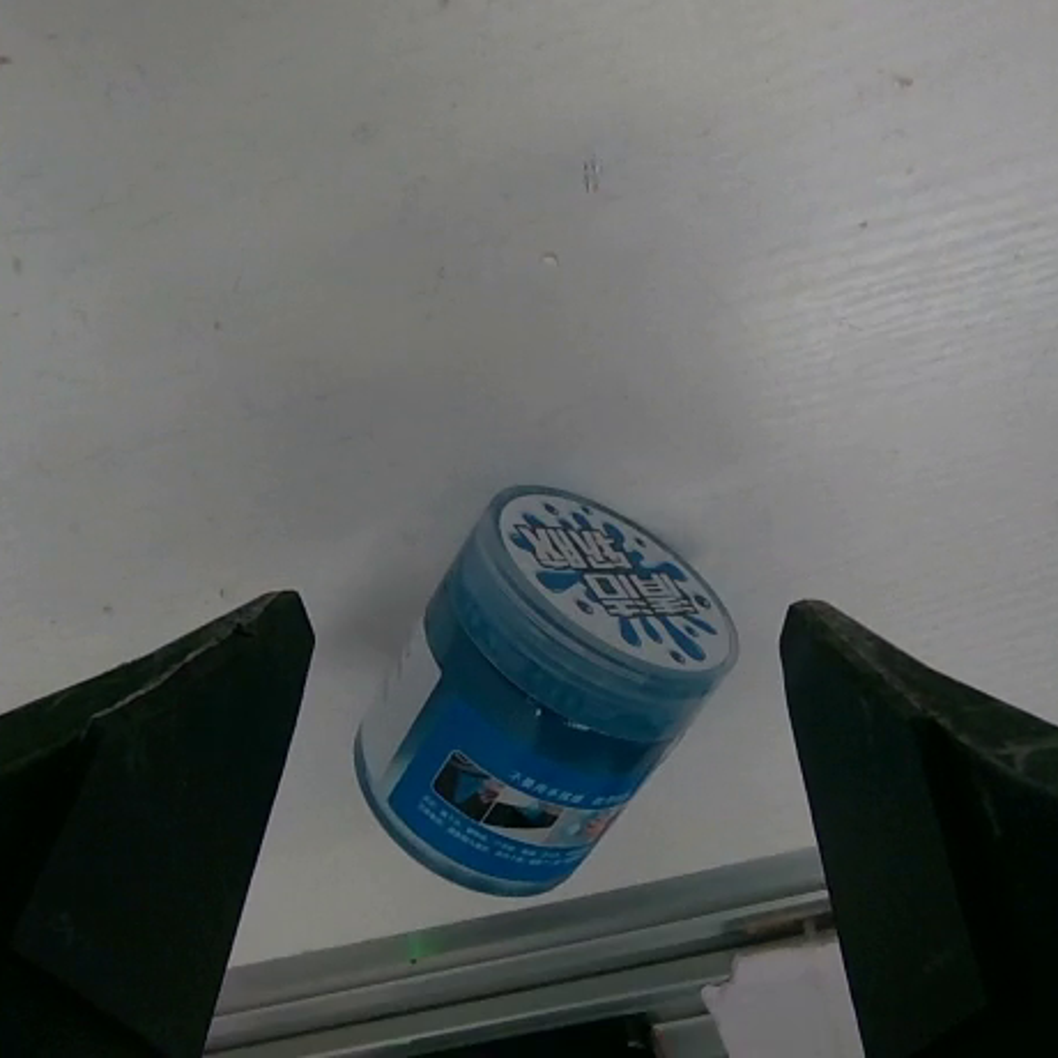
### Estimate the camera's range to the blue jar @ (548, 691). I need it in centimeters. Tell me briefly.
17.4 centimetres from the camera.

### how long is the thing, the blue jar @ (548, 691)
I need it in centimeters. Tell me briefly.
That's around 9.1 centimetres.

### gripper aperture needed for the blue jar @ (548, 691) in centimeters? Tell me briefly.
roughly 5.9 centimetres

### Looking at this photo, what's the depth of the desk @ (776, 231) in centimeters? Tell me briefly.
That's 19.5 centimetres.

